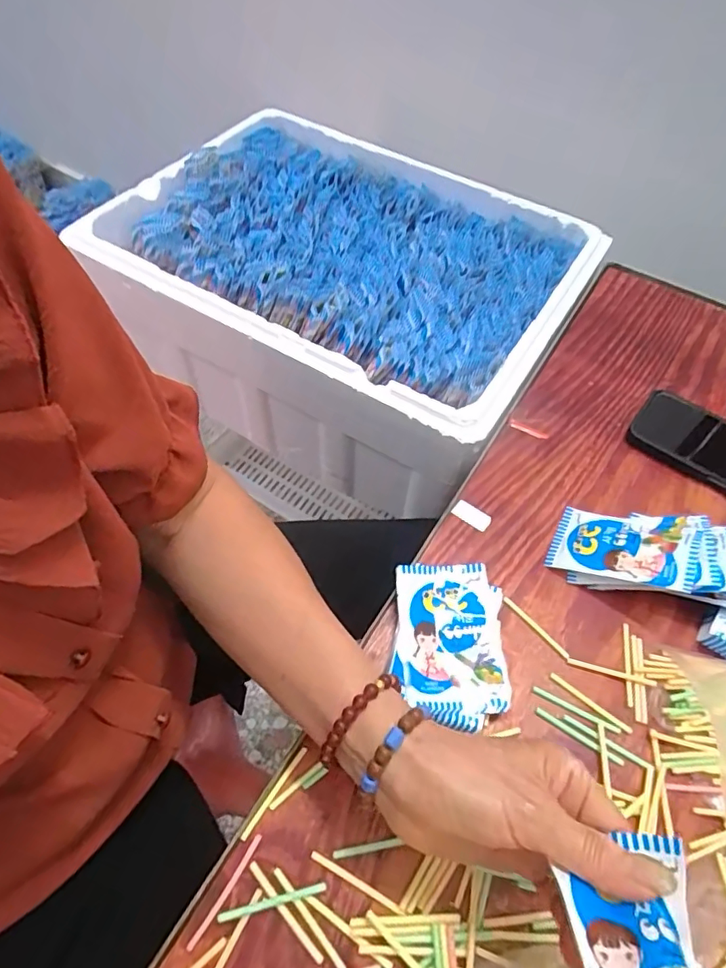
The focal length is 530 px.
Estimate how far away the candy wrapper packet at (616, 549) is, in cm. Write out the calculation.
Edge pixels: (553, 535), (697, 555)
Actual span: about 11.6 cm
Span in the image = sqrt((697 - 553)^2 + (555 - 535)^2) = 145 px
Distance = focal length * actual span / span in the image = 530 * 11.6 / 145 = 42.4 cm
